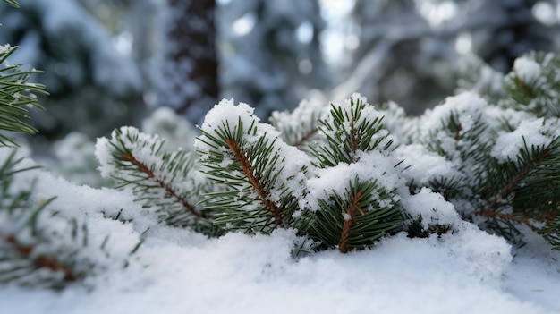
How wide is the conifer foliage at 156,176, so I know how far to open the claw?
0.060 metres

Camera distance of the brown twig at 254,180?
The depth is 0.377 metres.

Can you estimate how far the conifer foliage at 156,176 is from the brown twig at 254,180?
Best guess: 0.121 metres.

